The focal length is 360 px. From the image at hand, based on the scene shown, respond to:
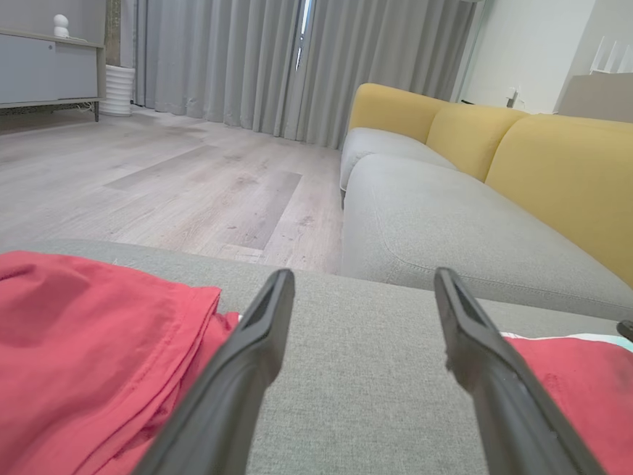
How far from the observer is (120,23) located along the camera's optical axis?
8.923 ft

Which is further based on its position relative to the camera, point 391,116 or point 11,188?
point 391,116

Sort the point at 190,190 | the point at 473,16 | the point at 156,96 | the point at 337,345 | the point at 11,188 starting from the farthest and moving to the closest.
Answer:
the point at 156,96, the point at 473,16, the point at 190,190, the point at 11,188, the point at 337,345

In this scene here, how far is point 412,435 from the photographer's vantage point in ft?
0.68

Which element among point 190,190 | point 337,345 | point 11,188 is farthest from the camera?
point 190,190

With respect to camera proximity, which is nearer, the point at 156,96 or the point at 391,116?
the point at 391,116

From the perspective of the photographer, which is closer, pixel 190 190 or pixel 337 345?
pixel 337 345

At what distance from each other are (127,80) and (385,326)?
3110 millimetres

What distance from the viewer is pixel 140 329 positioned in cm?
21.2

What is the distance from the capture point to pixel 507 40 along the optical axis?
7.344 ft

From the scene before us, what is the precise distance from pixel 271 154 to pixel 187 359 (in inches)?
101.62

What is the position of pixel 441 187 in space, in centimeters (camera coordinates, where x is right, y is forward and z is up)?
(36.0, 99.0, 14.4)

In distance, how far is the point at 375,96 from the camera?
2586mm

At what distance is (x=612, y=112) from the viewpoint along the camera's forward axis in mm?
1231

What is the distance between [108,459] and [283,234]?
1250 mm

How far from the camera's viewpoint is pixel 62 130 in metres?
2.21

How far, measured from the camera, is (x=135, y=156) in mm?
1996

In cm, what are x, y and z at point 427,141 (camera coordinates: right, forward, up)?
(81.7, 256.2, 70.6)

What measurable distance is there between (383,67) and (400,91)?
2.668 ft

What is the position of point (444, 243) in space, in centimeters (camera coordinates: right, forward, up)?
(23.1, 61.9, -1.0)

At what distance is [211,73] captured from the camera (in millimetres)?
3399

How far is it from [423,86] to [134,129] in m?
2.44

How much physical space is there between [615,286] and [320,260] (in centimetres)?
84.7
